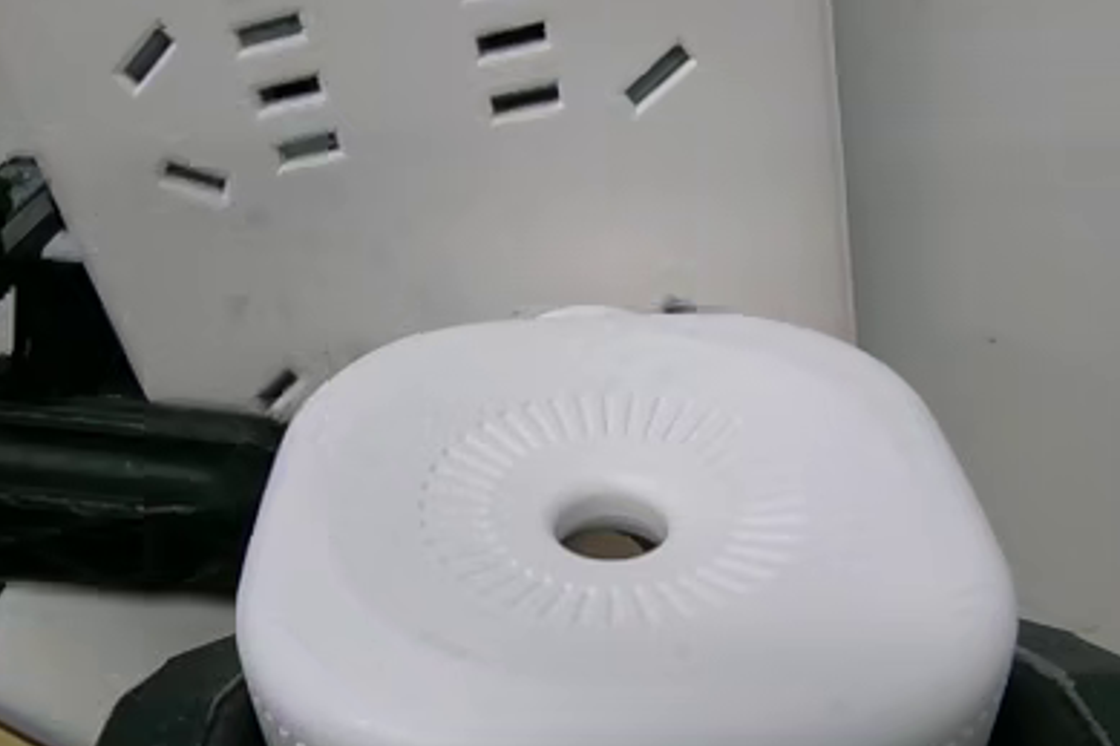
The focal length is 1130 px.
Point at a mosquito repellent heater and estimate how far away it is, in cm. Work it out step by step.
Pixel: (623, 623)
Opposite edges: (251, 697), (1000, 697)
Size in the image = 1000 - 251 = 749 px
Real size ≈ 5.1 cm
Depth = focal length × real size / size in the image = 1130 × 5.1 / 749 = 7.7 cm
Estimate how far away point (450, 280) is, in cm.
12.5
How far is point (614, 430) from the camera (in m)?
0.096
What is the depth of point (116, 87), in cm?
11.3
